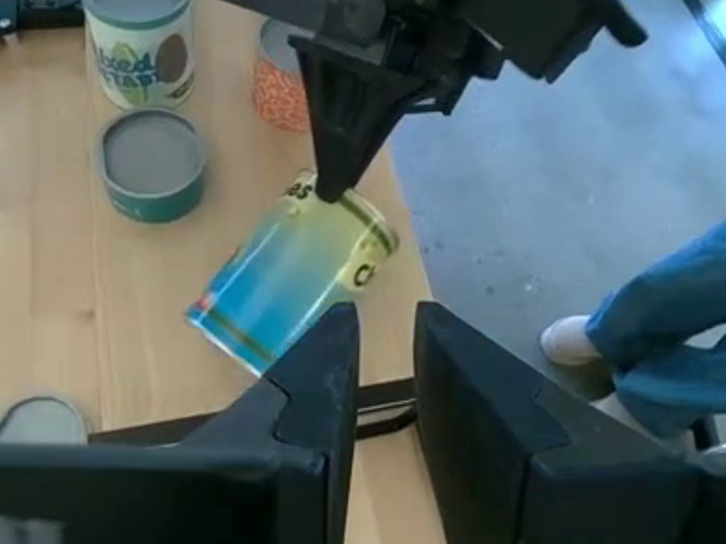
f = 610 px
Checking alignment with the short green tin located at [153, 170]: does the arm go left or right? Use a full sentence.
Relative to my fingers, the short green tin located at [153, 170] is on my left.
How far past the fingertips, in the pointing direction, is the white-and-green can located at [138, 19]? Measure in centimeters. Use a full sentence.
Looking down the gripper's axis, the fingertips are behind the white-and-green can located at [138, 19] by 25.7cm.
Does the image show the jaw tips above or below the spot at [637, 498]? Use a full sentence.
In the image, the jaw tips are above the spot at [637, 498].
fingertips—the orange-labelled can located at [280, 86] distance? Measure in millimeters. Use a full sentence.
The orange-labelled can located at [280, 86] lies roughly 297mm from the fingertips.
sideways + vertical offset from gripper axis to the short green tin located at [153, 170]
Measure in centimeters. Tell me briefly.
Move the gripper 11.3cm to the left and 3.8cm down.
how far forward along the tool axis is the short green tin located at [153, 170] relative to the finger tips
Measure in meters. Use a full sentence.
Along where the gripper points, the separation between its tips and the short green tin located at [153, 170] is 0.249m.
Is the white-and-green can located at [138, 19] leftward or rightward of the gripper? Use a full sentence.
From the hand's current position, the white-and-green can located at [138, 19] is to the left.
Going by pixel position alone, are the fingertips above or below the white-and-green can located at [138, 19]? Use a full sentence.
The fingertips appear below the white-and-green can located at [138, 19] in the photo.
